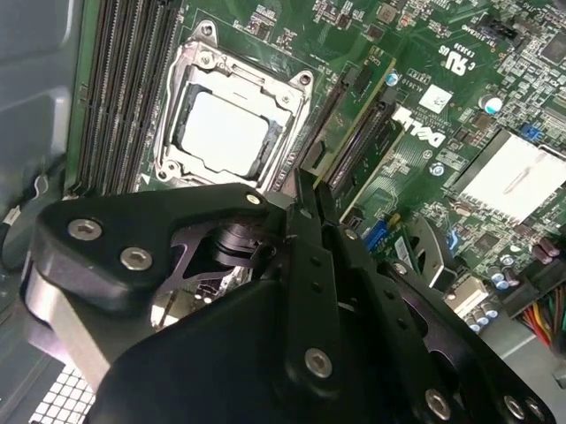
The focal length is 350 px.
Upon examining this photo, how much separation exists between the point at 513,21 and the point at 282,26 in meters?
0.11

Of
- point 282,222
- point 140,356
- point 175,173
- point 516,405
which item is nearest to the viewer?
point 140,356

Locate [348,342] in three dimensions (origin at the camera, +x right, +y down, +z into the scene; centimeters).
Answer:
(1.6, 3.1, 8.1)

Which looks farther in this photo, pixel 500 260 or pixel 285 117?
pixel 500 260

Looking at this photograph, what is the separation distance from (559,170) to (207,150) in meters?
0.20

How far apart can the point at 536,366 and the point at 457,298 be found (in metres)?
0.06

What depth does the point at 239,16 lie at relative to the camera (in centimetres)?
17.3

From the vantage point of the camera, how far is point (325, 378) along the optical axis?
0.06 m

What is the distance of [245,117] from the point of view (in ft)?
0.64

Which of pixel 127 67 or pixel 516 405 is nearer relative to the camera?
pixel 516 405

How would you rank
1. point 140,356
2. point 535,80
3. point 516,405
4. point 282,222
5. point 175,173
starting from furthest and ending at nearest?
point 175,173 → point 535,80 → point 282,222 → point 516,405 → point 140,356

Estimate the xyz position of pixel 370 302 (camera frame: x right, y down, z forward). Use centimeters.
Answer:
(2.3, 2.4, 9.0)

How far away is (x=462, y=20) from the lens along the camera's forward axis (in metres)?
0.17

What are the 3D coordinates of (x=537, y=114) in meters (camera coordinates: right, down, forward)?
(0.136, -0.051, 0.184)

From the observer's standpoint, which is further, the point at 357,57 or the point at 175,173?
the point at 175,173

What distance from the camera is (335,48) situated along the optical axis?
0.18 metres

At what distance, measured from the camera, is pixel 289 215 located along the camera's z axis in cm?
12.2

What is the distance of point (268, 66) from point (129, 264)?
0.15m

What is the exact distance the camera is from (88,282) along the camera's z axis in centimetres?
6.6

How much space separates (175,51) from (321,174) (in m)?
0.10

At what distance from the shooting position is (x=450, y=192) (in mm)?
214

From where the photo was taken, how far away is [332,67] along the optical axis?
0.18m

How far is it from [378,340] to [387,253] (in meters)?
0.13
